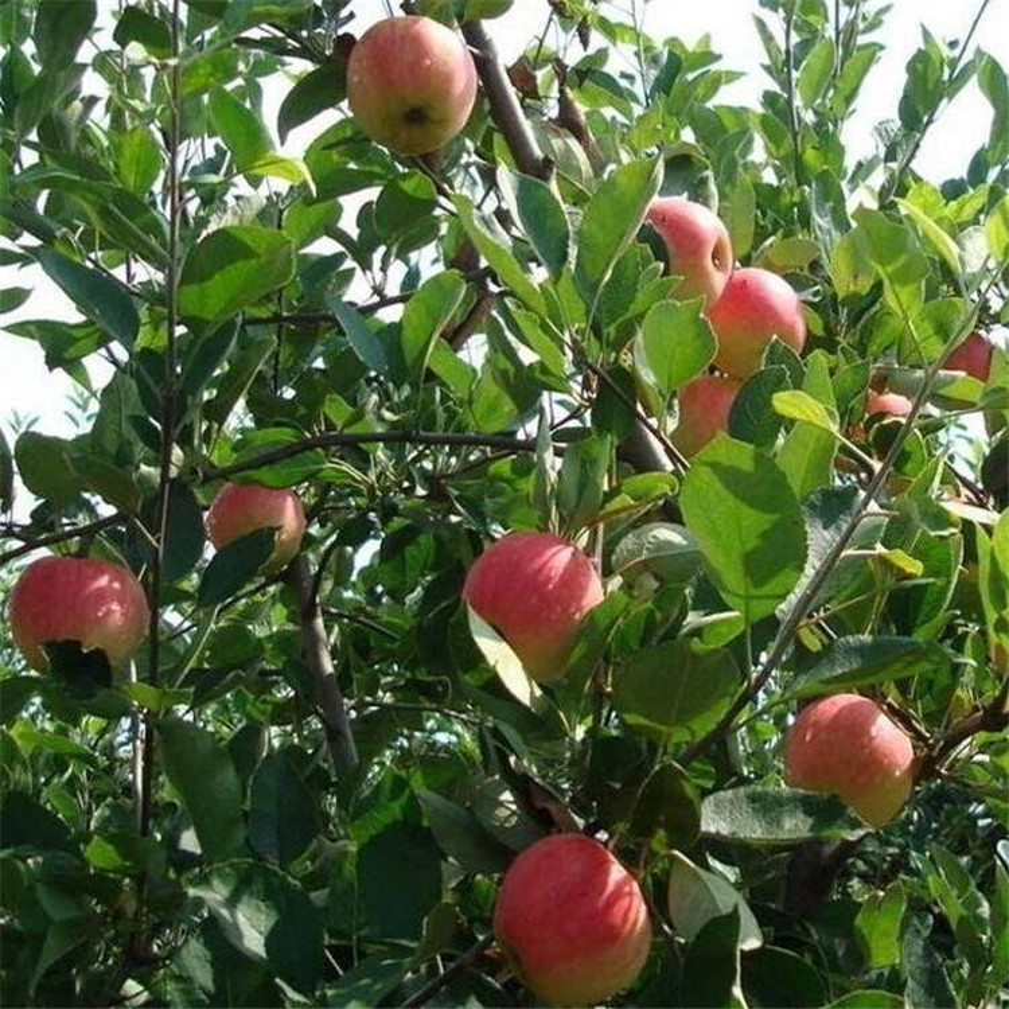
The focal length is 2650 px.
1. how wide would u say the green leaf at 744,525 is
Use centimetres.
approximately 5 cm
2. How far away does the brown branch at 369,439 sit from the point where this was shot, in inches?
approximately 62 in
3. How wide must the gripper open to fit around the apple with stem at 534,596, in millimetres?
approximately 77 mm
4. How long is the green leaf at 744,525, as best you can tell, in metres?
approximately 0.09 m
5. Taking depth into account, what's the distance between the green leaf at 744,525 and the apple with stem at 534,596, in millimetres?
approximately 143 mm
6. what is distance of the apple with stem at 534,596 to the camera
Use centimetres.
approximately 135 cm
